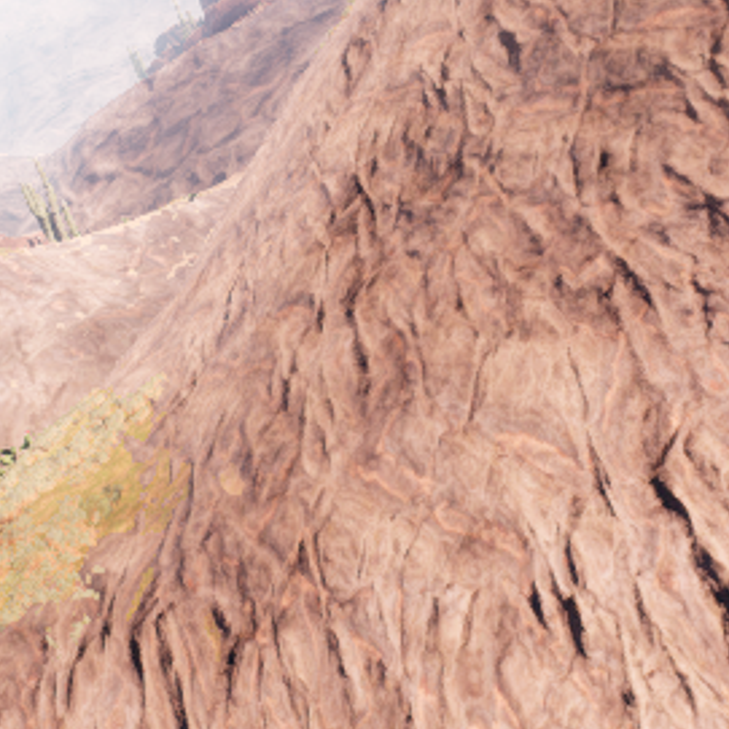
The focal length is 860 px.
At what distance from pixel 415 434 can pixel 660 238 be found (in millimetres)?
2351

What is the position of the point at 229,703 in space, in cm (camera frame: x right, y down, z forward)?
(-107, 249, 688)

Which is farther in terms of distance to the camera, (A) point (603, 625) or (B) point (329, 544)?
(B) point (329, 544)

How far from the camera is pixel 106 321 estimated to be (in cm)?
2702

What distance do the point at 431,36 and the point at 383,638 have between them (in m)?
6.81

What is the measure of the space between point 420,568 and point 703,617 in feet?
6.09

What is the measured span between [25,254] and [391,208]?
27216 millimetres

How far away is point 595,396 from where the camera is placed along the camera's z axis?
6487 mm

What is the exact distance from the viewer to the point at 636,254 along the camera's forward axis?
6804mm

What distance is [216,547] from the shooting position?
7.56 metres

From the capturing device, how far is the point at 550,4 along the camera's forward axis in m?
8.73

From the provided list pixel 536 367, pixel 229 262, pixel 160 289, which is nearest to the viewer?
pixel 536 367

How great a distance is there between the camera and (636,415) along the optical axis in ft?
20.5

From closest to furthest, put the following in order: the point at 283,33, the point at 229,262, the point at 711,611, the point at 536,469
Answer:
the point at 711,611 < the point at 536,469 < the point at 229,262 < the point at 283,33

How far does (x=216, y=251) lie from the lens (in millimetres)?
13348

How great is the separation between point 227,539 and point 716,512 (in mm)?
3764

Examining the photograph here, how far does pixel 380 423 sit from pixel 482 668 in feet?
6.75

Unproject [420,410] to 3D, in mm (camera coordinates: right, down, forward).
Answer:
(400, 318, 7281)

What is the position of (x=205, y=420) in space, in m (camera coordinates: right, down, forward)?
(-1.72, 0.56, 9.19)

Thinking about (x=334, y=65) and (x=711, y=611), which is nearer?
(x=711, y=611)

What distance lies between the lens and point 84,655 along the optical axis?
7.48 metres

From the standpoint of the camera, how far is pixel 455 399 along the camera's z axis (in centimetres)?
714

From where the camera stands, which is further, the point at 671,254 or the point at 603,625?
the point at 671,254
